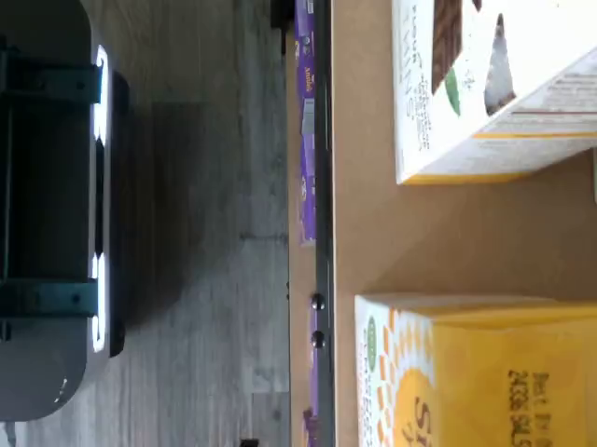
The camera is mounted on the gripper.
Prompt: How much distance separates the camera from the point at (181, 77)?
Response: Somewhere near 99 centimeters.

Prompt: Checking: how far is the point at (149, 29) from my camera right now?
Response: Maybe 99 centimeters.

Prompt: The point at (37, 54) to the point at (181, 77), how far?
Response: Somewhere around 37 centimeters.

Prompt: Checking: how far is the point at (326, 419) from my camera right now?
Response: 29 centimeters or so.

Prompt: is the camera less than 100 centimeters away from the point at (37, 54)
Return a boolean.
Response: True

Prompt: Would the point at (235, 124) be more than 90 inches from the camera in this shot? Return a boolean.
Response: False

